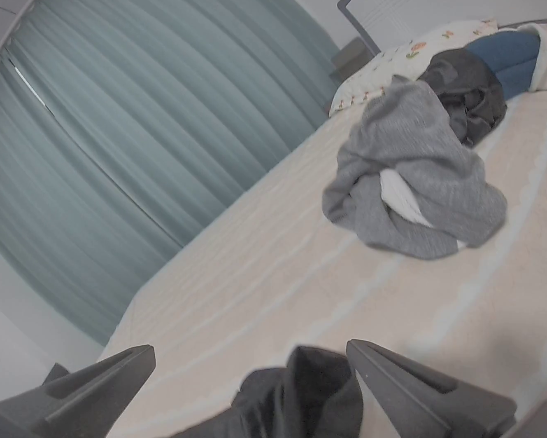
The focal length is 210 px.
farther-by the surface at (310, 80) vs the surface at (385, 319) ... 113.1 cm.
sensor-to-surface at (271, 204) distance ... 59.4 cm.
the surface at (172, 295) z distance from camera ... 57.8 cm.
